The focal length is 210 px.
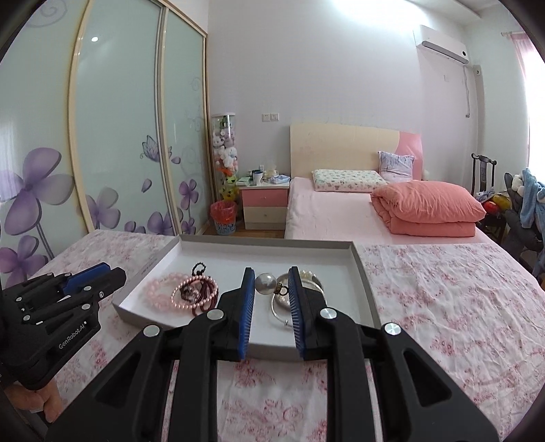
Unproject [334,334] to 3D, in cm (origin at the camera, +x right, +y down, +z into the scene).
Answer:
(2.2, 4.1, 6.6)

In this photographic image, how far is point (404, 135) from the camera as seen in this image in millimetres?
1846

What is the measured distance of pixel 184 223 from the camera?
176.7 cm

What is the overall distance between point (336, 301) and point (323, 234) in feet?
2.812

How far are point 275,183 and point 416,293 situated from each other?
1817 millimetres

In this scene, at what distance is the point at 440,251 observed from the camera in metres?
0.345

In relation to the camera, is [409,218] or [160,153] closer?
[409,218]

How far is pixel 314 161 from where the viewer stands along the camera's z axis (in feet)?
6.834

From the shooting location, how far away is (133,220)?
1.150 metres

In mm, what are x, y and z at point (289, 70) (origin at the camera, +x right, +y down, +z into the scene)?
(175, -1569, 1803)

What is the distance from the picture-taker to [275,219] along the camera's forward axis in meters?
2.069

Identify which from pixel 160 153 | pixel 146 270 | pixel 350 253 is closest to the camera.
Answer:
pixel 146 270

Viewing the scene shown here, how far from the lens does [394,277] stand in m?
0.297

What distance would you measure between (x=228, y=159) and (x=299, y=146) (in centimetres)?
73.1

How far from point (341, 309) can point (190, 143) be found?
1.966 meters

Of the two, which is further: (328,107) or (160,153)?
(328,107)

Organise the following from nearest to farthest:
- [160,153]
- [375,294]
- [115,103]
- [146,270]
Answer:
[375,294] → [146,270] → [115,103] → [160,153]

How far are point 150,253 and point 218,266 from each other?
0.570ft

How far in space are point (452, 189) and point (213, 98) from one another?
7.740 feet

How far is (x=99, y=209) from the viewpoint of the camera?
849 mm

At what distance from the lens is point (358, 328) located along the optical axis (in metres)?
0.072

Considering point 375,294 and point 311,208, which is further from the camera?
point 311,208

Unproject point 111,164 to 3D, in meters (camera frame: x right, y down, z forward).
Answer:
(-0.918, -0.324, 0.922)
